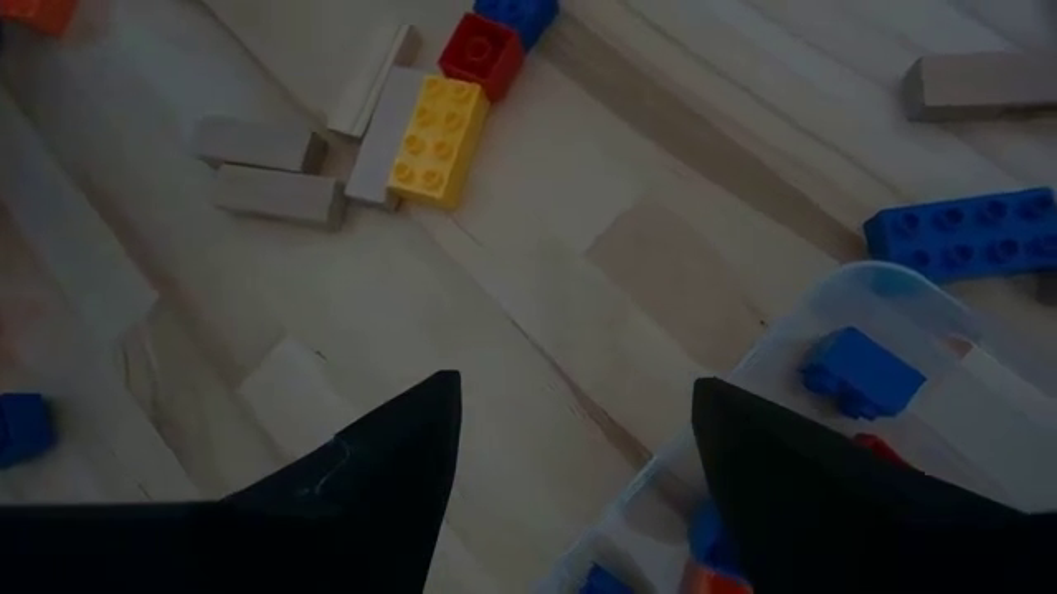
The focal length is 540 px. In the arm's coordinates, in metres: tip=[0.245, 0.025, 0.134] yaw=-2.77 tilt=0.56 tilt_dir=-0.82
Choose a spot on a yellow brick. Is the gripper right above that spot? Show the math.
Yellow brick: at (431, 165)
Spot straight below the gripper: (627, 388)
Error right in the picture ≈ -0.092 m
Error up in the picture ≈ 0.110 m
Picture right, in the arm's axes = (cos(yaw), sin(yaw)) = (cos(-2.77), sin(-2.77)) = (-0.932, -0.363)
Picture up, in the arm's axes = (-sin(yaw), cos(yaw)) = (0.363, -0.932)
Move = error right · picture right + error up · picture up = -0.092 · (-0.932, -0.363) + 0.110 · (0.363, -0.932) = (0.126, -0.069) m
New position = tip + move = (0.245, 0.025) + (0.126, -0.069) = (0.371, -0.044) m
Length of the move = √(0.126² + (-0.069)²) = 0.144 m
Lined up (within 0.02 m)? 0.144 ≥ 0.02, so no
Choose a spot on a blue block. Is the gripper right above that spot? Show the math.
Blue block: at (985, 236)
Spot straight below the gripper: (627, 388)
Error right in the picture ≈ 0.147 m
Error up in the picture ≈ 0.061 m
Picture right, in the arm's axes = (cos(yaw), sin(yaw)) = (cos(-2.77), sin(-2.77)) = (-0.932, -0.363)
Picture up, in the arm's axes = (-sin(yaw), cos(yaw)) = (0.363, -0.932)
Move = error right · picture right + error up · picture up = 0.147 · (-0.932, -0.363) + 0.061 · (0.363, -0.932) = (-0.115, -0.110) m
New position = tip + move = (0.245, 0.025) + (-0.115, -0.110) = (0.130, -0.085) m
Length of the move = √((-0.115)² + (-0.110)²) = 0.159 m
Lined up (within 0.02 m)? 0.159 ≥ 0.02, so no
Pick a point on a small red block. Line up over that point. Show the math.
Small red block: at (483, 56)
Spot straight below the gripper: (627, 388)
Error right in the picture ≈ -0.066 m
Error up in the picture ≈ 0.166 m
Picture right, in the arm's axes = (cos(yaw), sin(yaw)) = (cos(-2.77), sin(-2.77)) = (-0.932, -0.363)
Picture up, in the arm's axes = (-sin(yaw), cos(yaw)) = (0.363, -0.932)
Move = error right · picture right + error up · picture up = -0.066 · (-0.932, -0.363) + 0.166 · (0.363, -0.932) = (0.122, -0.131) m
New position = tip + move = (0.245, 0.025) + (0.122, -0.131) = (0.367, -0.106) m
Length of the move = √(0.122² + (-0.131)²) = 0.179 m
Lined up before moving (within 0.02 m)? 0.179 ≥ 0.02, so no
